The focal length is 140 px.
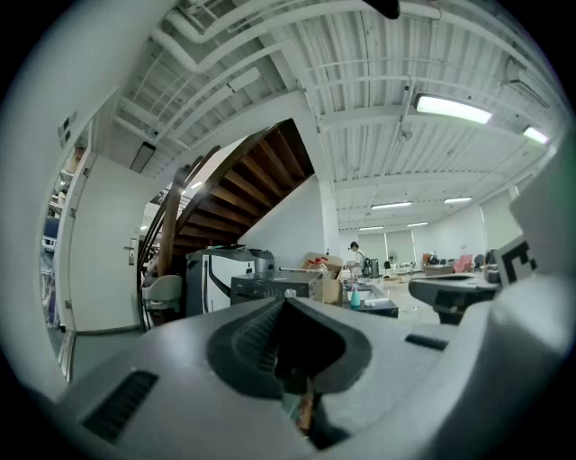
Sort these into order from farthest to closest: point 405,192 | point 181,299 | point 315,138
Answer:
point 405,192 → point 315,138 → point 181,299

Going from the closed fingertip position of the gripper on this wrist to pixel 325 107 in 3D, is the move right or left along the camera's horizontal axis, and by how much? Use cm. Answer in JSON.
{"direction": "right", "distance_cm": 44.2}

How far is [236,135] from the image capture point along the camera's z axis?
4.378 feet

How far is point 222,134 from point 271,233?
1.726 meters

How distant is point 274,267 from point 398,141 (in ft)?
9.198

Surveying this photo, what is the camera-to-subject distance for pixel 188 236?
2.004m

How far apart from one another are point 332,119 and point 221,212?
6.342 feet

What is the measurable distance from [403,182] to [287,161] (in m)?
2.516

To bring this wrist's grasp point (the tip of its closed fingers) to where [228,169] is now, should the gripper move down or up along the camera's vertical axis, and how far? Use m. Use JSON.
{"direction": "up", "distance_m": 0.742}

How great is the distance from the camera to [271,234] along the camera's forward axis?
8.103ft

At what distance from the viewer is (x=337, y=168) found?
93.91 inches

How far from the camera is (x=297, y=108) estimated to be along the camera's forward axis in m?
1.042

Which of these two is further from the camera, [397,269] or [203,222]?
[397,269]

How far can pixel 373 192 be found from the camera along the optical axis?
316.6 cm

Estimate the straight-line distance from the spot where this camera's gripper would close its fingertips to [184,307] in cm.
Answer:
169.8

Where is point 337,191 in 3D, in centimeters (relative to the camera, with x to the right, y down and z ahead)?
(118.8, -88.8, 299.5)

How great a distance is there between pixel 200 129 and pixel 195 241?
1.754 metres

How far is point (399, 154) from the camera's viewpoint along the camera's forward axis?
1777mm

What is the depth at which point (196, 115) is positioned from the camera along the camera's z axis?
956mm

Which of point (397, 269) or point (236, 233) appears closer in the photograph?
point (236, 233)

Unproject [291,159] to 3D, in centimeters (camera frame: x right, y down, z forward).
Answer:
(7.5, -103.5, 186.1)

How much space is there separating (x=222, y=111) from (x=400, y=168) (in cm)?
318.8

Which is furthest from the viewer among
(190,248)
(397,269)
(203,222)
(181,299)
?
(397,269)

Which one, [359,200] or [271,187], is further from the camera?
[359,200]

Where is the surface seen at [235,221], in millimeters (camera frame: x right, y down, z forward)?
(-873, -143, 2256)

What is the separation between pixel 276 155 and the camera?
177.3cm

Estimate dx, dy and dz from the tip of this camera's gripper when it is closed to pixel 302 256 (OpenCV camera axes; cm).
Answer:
(27.2, 39.5, 211.9)
